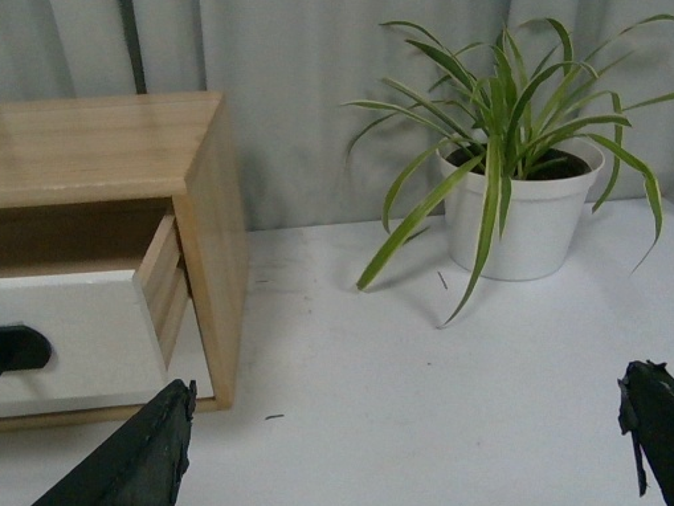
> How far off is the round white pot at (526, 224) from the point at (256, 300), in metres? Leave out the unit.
0.304
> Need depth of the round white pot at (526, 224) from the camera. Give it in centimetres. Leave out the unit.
55.4
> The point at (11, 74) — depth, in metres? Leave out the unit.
0.581
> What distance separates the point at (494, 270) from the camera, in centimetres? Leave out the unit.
59.8
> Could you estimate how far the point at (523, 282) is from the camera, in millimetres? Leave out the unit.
600
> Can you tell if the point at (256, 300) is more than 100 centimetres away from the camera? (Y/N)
N.
